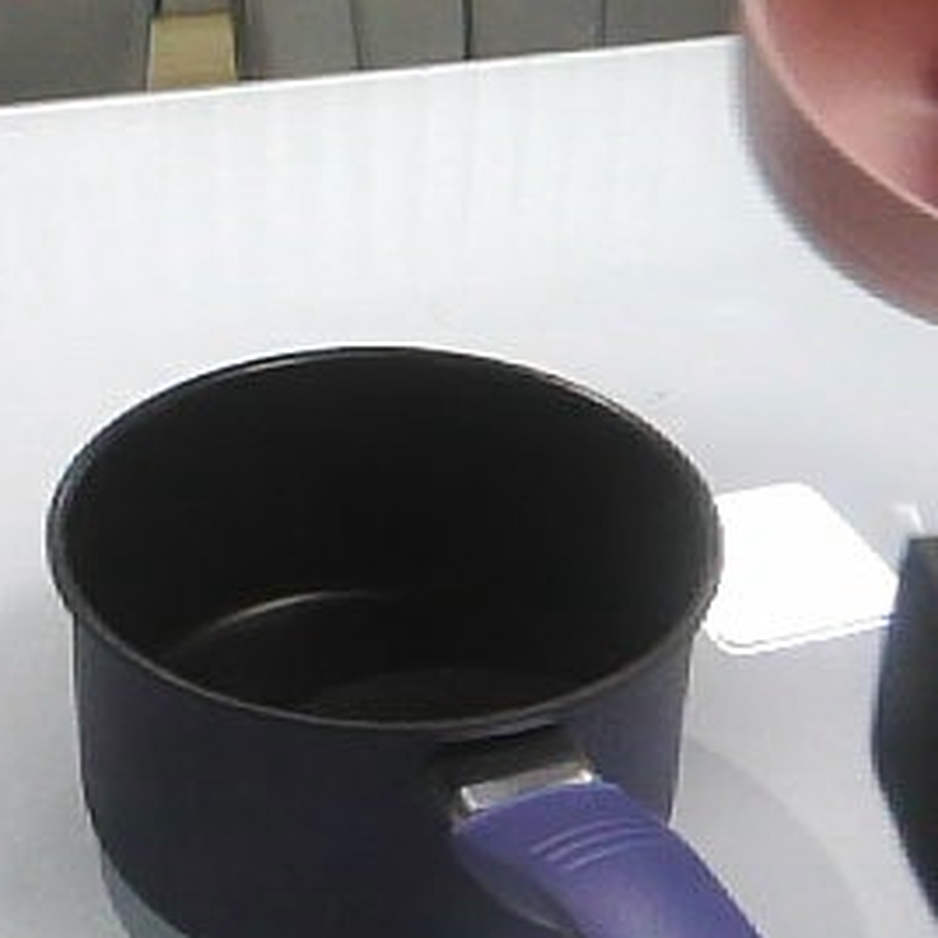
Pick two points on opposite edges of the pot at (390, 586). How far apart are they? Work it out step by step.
Real size: about 14.0 cm
Edge pixels: (129, 885), (679, 721)
Size in the image = sqrt((679 - 129)^2 + (885 - 721)^2) = 574 px
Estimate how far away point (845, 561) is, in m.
0.570
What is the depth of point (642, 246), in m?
0.797
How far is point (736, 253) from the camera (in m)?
0.796
